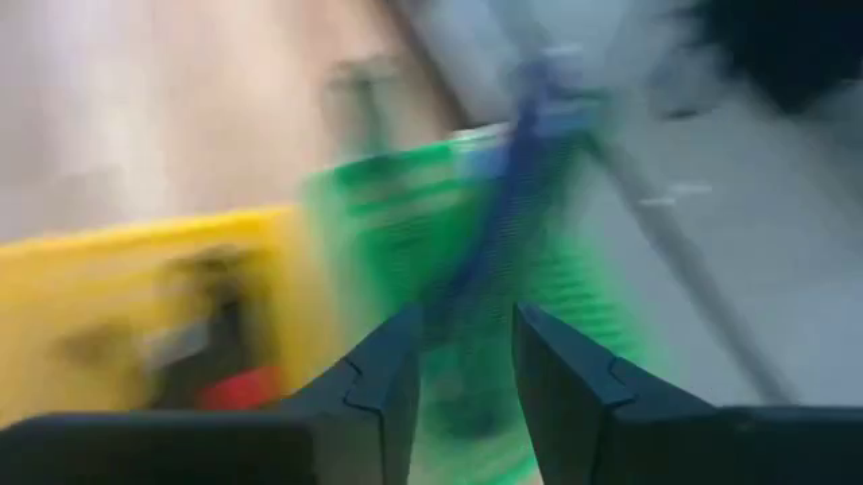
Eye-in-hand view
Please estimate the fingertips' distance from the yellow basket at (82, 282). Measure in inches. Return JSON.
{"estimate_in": 6.7}

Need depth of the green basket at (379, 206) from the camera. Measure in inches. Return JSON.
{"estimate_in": 8.1}

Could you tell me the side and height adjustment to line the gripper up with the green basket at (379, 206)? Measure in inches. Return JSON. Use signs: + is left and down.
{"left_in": 1.3, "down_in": 0.0}

